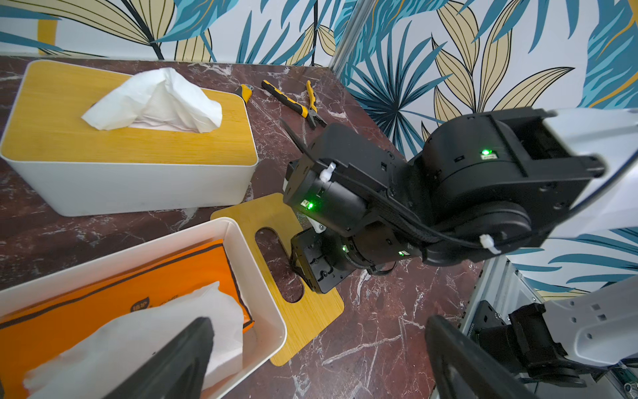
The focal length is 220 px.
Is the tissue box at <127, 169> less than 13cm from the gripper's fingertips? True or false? False
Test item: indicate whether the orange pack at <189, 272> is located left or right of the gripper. left
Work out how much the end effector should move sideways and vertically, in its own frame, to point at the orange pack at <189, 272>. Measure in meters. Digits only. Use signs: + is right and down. [-0.118, 0.061]
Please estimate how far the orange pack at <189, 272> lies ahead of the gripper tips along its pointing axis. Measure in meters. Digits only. 0.092
